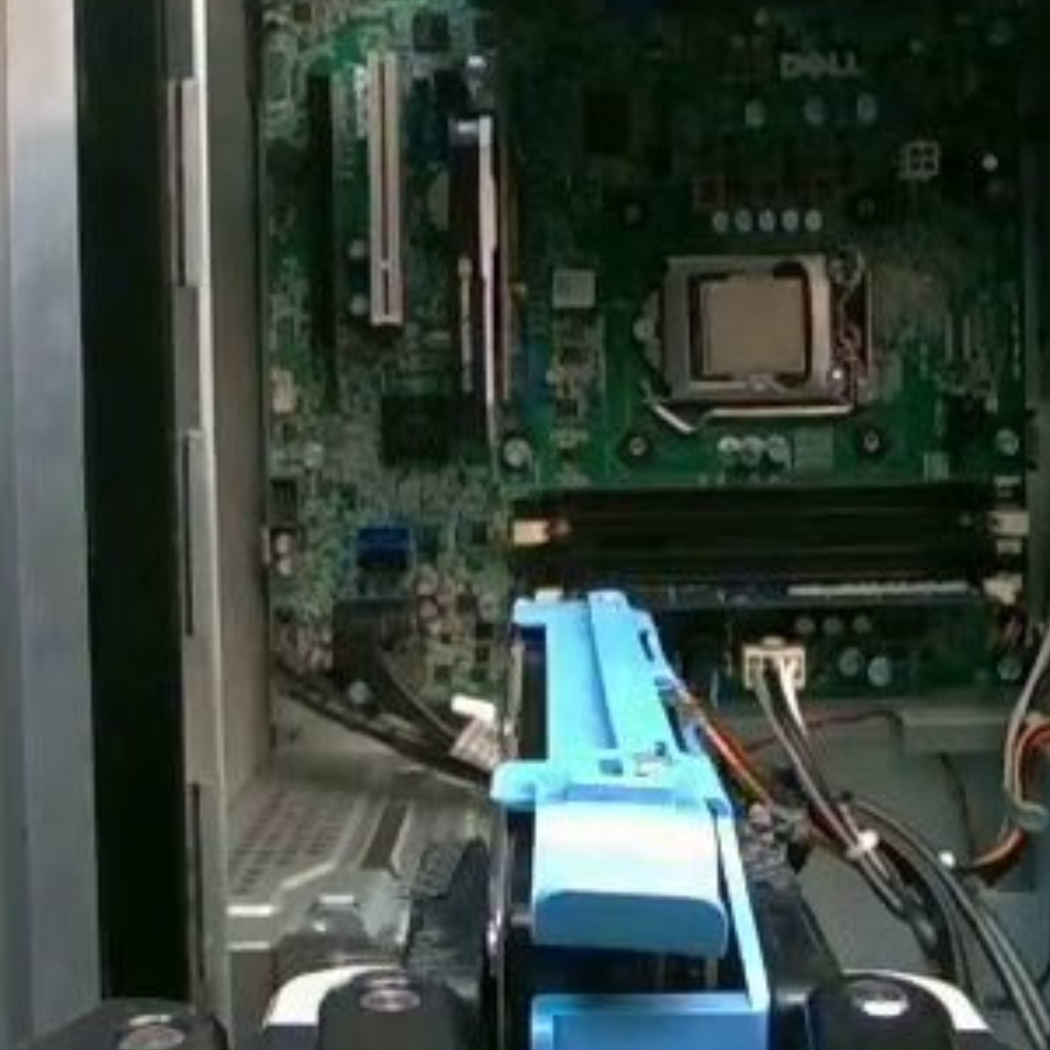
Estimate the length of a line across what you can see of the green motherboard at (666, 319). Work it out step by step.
True span ≈ 24.2 cm
Edge pixels: (268, 326), (1020, 313)
Apparent span = sqrt((1020 - 268)^2 + (326 - 313)^2) = 752 px
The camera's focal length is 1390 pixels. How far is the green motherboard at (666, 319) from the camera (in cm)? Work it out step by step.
Depth = focal length * true span / apparent span = 1390 * 24.2 / 752 = 44.7 cm
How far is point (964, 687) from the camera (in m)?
0.448
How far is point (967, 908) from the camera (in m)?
0.380
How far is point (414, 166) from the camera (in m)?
0.444
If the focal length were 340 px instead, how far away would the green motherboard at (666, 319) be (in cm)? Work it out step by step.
Depth = focal length * true span / apparent span = 340 * 24.2 / 752 = 10.9 cm
